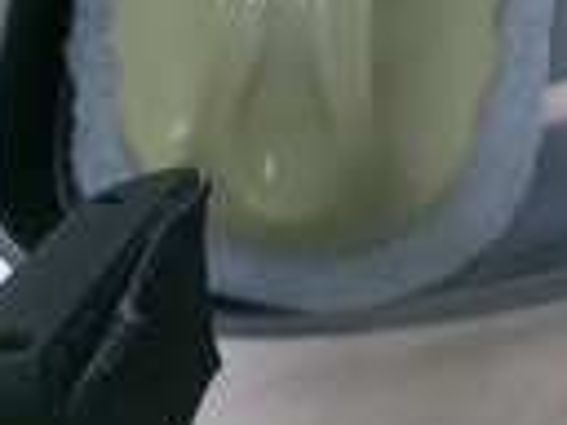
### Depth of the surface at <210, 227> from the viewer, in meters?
Approximately 0.151 meters

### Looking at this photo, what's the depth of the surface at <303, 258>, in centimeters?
Approximately 15.4 centimeters

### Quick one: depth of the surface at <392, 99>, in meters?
Approximately 0.144 meters

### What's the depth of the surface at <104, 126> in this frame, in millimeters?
Approximately 168 millimeters

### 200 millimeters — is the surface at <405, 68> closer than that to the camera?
Yes

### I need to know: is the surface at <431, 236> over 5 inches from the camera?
Yes

